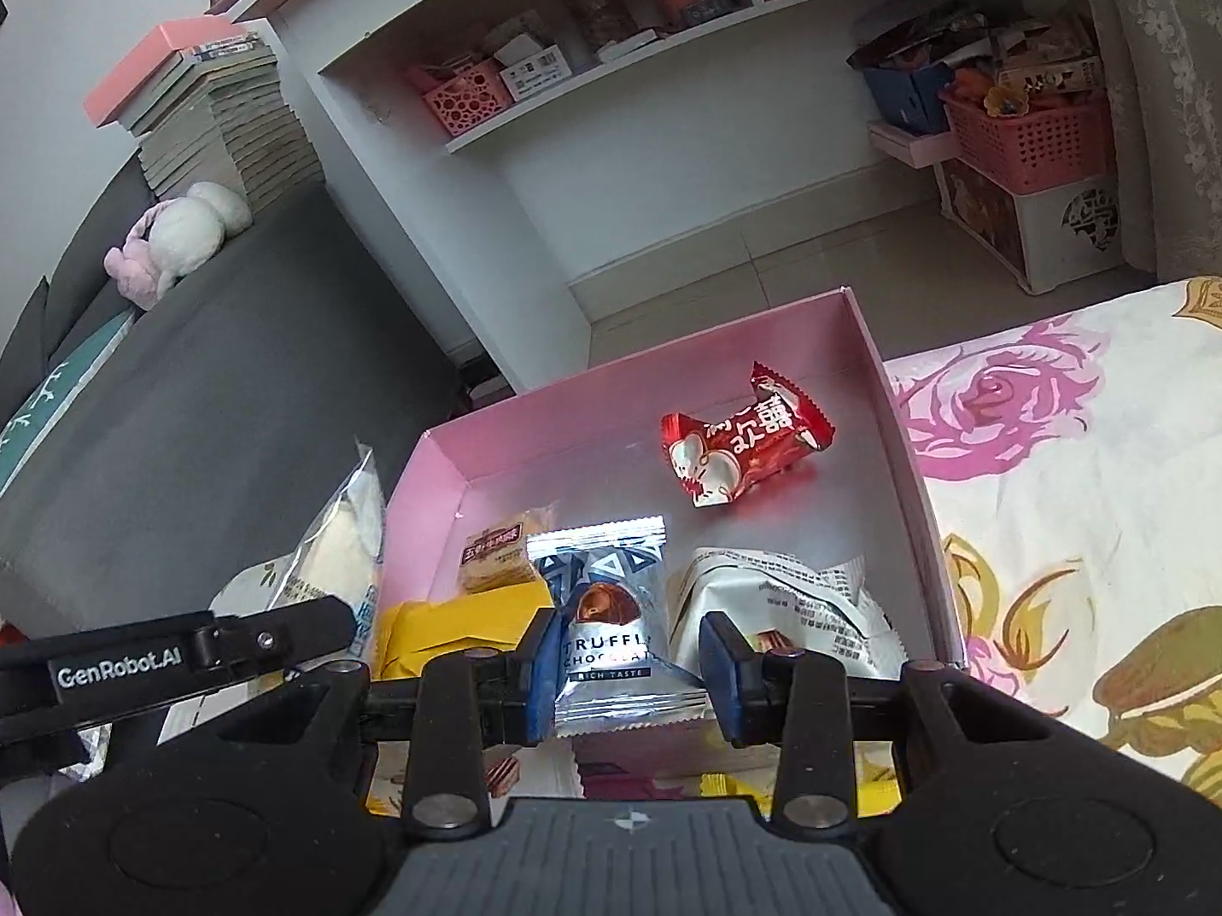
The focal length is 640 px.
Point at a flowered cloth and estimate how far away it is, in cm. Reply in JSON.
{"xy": [1118, 465], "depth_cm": 19.6}
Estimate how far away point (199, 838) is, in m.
0.04
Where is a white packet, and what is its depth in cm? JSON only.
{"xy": [781, 603], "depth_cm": 17.6}
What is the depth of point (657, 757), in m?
0.18
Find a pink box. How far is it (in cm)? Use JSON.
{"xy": [577, 442], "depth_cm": 35.4}
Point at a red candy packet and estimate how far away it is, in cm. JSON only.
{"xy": [719, 461], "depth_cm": 26.1}
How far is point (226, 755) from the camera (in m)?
0.06
